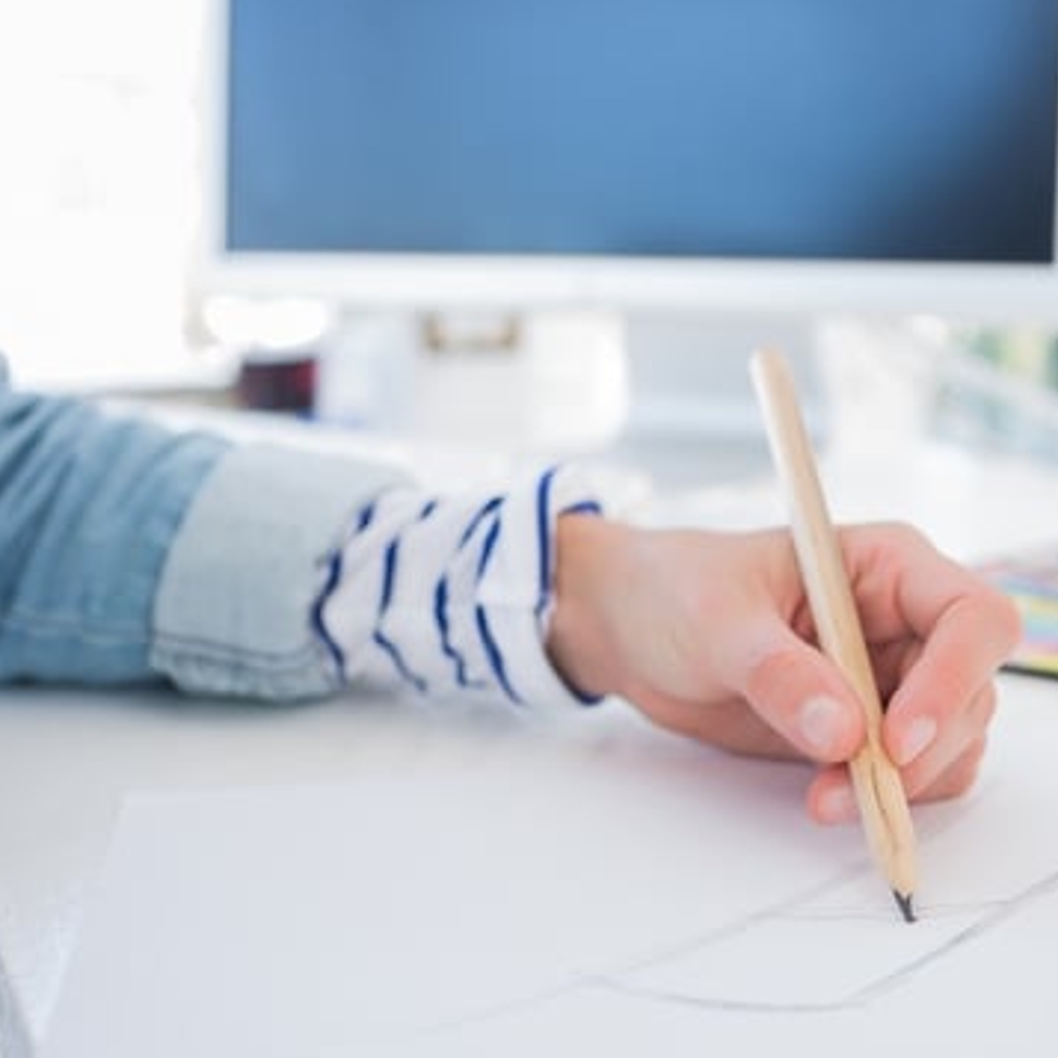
Is it the monitor stand seen at (709, 398) or the denim jacket cuff seen at (256, 573) that's farther from the camera?
a) the denim jacket cuff
b) the monitor stand
b
Measure the straight-line distance from the denim jacket cuff seen at (256, 573) to the striped shirt sleeve seen at (451, 591).
a) 0.07 m
b) 0.14 m
a
How far away does point (383, 203) sit from the point where this was shot?
a) 0.61 m
b) 1.33 m
b
What's the distance between the pencil seen at (840, 629) and the monitor stand seen at (709, 398)?
a) 0.77 m
b) 0.41 m
a
